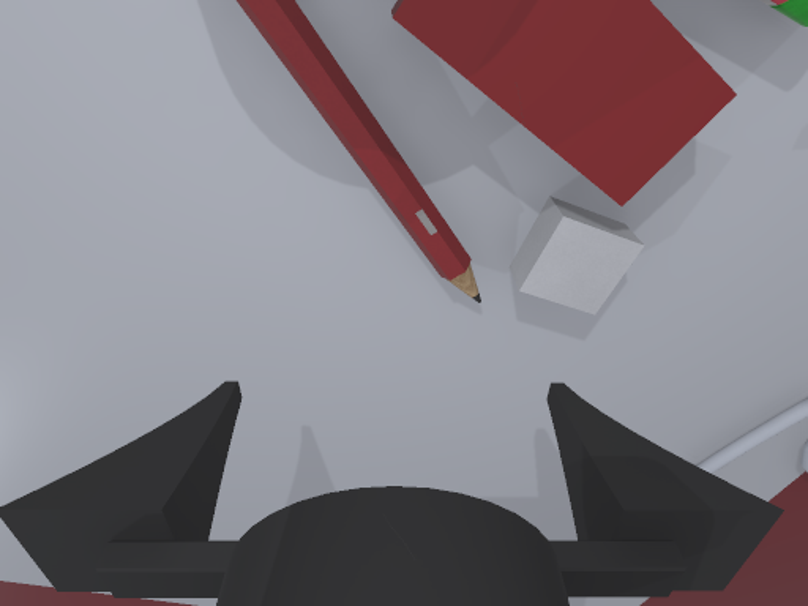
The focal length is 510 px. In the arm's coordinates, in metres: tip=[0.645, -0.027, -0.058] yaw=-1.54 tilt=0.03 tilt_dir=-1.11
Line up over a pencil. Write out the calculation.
Pencil: at (360, 134)
Going straight down, the gripper lands at: (392, 311)
Gap right in the image ≈ -0.008 m
Gap up in the image ≈ 0.061 m
Image right, in the arm's axes = (cos(yaw), sin(yaw)) = (cos(-1.54), sin(-1.54)) = (0.031, -1.000)
Image up, in the arm's axes = (-sin(yaw), cos(yaw)) = (1.000, 0.031)
Move = gap right × image right + gap up × image up = -0.008 × (0.031, -1.000) + 0.061 × (1.000, 0.031) = (0.061, 0.010) m
New position = tip + move = (0.645, -0.027) + (0.061, 0.010) = (0.706, -0.017) m
Distance to move = √(0.061² + 0.010²) = 0.062 m
Lined up before the move (within 0.02 m)? 0.062 ≥ 0.02, so no
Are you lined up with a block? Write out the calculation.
Block: at (573, 256)
Going straight down, the gripper lands at: (392, 311)
Gap right in the image ≈ 0.051 m
Gap up in the image ≈ 0.028 m
Image right, in the arm's axes = (cos(yaw), sin(yaw)) = (cos(-1.54), sin(-1.54)) = (0.031, -1.000)
Image up, in the arm's axes = (-sin(yaw), cos(yaw)) = (1.000, 0.031)
Move = gap right × image right + gap up × image up = 0.051 × (0.031, -1.000) + 0.028 × (1.000, 0.031) = (0.030, -0.050) m
New position = tip + move = (0.645, -0.027) + (0.030, -0.050) = (0.675, -0.077) m
Distance to move = √(0.030² + (-0.050)²) = 0.058 m
Lined up (within 0.02 m)? 0.058 ≥ 0.02, so no
